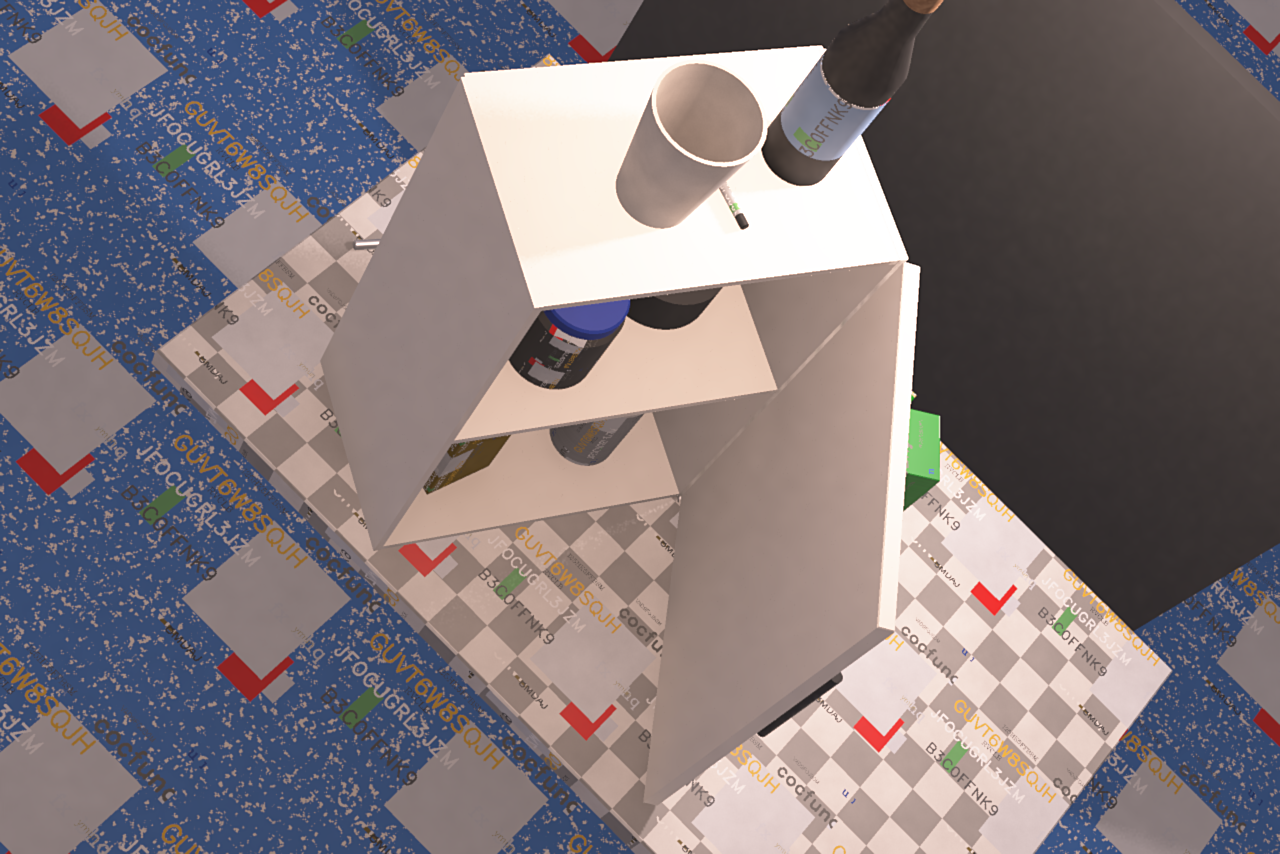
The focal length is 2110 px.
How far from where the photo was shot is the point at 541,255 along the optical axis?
5.055ft

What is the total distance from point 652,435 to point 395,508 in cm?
32.3

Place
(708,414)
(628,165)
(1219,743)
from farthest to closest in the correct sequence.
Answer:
(1219,743), (708,414), (628,165)

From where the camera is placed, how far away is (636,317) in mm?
1831

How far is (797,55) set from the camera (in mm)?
1706

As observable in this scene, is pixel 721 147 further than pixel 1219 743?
No

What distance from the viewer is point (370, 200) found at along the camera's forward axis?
208.7 centimetres

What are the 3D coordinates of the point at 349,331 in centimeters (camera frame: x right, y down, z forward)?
(-26.2, -8.6, 190.3)

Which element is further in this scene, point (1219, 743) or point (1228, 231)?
point (1219, 743)

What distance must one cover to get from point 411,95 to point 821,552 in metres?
1.744

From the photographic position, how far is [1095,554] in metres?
2.529

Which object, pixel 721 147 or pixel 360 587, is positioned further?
pixel 360 587

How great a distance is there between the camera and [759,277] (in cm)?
160.1

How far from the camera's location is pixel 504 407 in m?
1.756

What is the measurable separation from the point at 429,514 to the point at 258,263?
1.147 metres

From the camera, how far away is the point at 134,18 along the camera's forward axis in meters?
3.103

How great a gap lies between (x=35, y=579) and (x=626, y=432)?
1070mm

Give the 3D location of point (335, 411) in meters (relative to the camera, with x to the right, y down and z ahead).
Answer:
(-0.285, -0.014, 1.974)

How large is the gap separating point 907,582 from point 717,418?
0.978 feet

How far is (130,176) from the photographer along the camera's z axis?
299.3 centimetres

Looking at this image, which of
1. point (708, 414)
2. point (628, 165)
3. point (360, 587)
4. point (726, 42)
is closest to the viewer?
point (628, 165)

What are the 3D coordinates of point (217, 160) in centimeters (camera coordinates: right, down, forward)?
(-61.1, -38.6, 305.3)

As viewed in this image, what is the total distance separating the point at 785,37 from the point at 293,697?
1.083m
